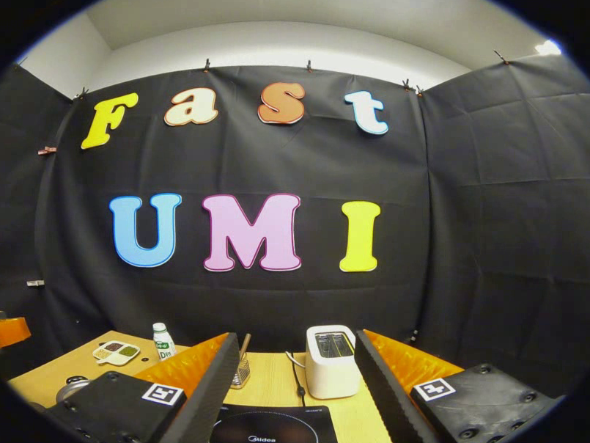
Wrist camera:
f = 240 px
[request] quick check: the surface at column 319, row 215 or the surface at column 268, row 383 closer to cam?
[reply] the surface at column 268, row 383
[request] Depth-wise, how much farther is the surface at column 342, row 61 than the surface at column 161, row 273?
[reply] 36.0 centimeters
[request] Distance of the surface at column 337, row 86 from the lens?
[reply] 104.1 centimeters
[request] How far would I have to move to get from the surface at column 323, row 309 to the surface at column 342, row 61 in a straight line?
[reply] 163.9 centimeters
[request] Can you tell how far the surface at column 323, row 309 is from the camera?
[reply] 87.8 centimeters
[request] The surface at column 465, row 290 — depth?
[reply] 73.2 centimeters
